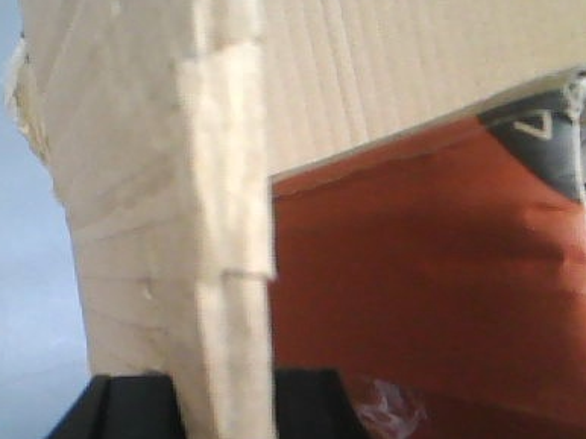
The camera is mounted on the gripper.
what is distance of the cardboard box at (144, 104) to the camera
10.4 centimetres from the camera.
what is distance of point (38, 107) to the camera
21.0 centimetres from the camera.
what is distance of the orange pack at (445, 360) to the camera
18.3 centimetres from the camera.
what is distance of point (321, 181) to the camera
20.1 centimetres from the camera.
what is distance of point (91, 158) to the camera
14.6 centimetres from the camera.
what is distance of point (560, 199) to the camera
14.2 centimetres from the camera.
